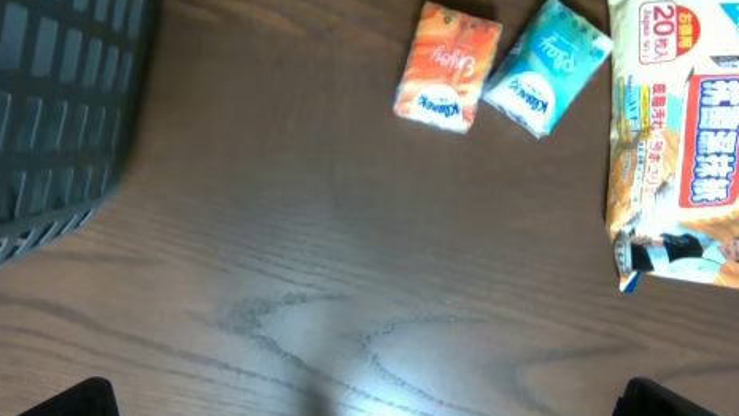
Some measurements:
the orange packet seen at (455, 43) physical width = 5.0 centimeters
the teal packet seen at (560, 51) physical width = 5.0 centimeters
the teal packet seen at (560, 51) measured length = 7.6 centimeters
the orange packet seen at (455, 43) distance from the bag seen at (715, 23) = 15.9 centimeters
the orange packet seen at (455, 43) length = 7.2 centimeters
